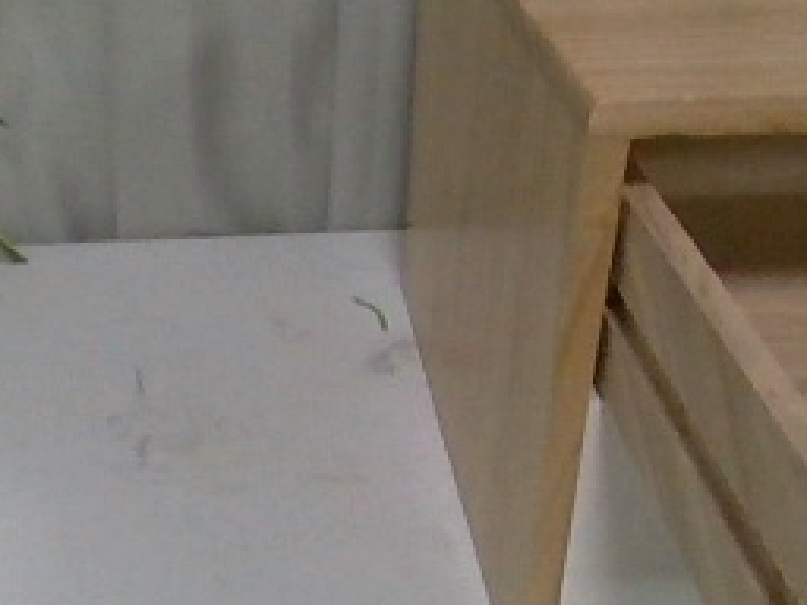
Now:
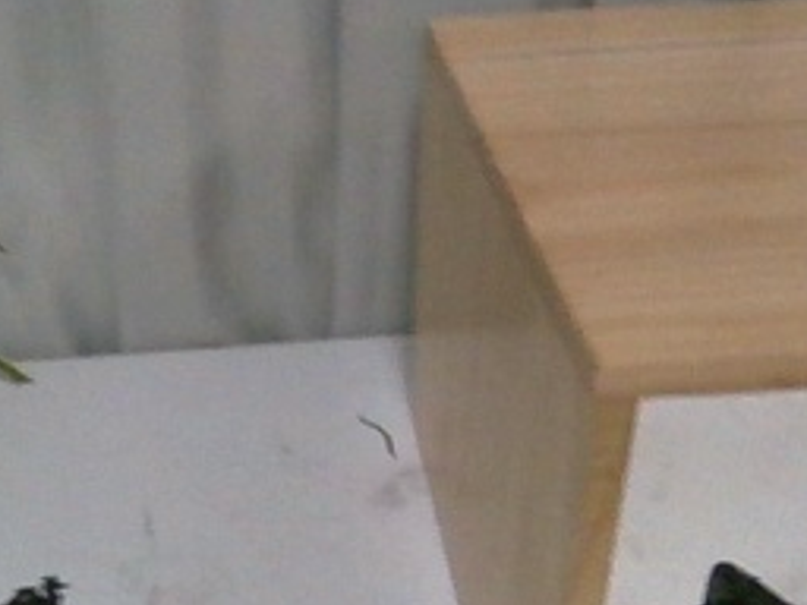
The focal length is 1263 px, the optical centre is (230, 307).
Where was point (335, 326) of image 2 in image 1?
[331, 218]
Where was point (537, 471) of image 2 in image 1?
[530, 253]
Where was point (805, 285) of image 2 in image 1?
[797, 49]
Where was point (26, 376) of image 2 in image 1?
[22, 256]
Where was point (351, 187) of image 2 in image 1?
[350, 69]
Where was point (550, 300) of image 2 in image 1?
[545, 68]
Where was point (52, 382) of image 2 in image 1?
[47, 263]
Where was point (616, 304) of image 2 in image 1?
[611, 59]
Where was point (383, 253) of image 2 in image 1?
[380, 140]
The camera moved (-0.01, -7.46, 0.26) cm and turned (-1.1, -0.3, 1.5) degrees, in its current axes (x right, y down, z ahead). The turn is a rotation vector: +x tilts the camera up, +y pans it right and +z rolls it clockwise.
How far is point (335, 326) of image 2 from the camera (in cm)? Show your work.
Same point in image 1: (331, 218)
Lens distortion: small
Corrected for the turn = (331, 218) rotated by (1.1, 0.3, -1.5) degrees = (335, 191)
Disparity in y = 191 - 326 = -135 px
Pixels from centre = 191 - 307 = -116 px
Depth = (focal length · move down - pixels from centre · move ahead) / disparity = (1263 · (-7.46) - (-116) · 0.26) / (-135) = (-9421.98 - (-30.16)) / (-135) = -9391.82 / (-135) = 69.6 cm
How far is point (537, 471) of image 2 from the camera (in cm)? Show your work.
Same point in image 1: (530, 253)
Lens distortion: small
Corrected for the turn = (530, 253) rotated by (1.1, 0.3, -1.5) degrees = (535, 221)
Disparity in y = 221 - 471 = -250 px
Pixels from centre = 221 - 307 = -86 px
Depth = (focal length · move down - pixels from centre · move ahead) / disparity = (1263 · (-7.46) - (-86) · 0.26) / (-250) = (-9421.98 - (-22.36)) / (-250) = -9399.62 / (-250) = 37.6 cm
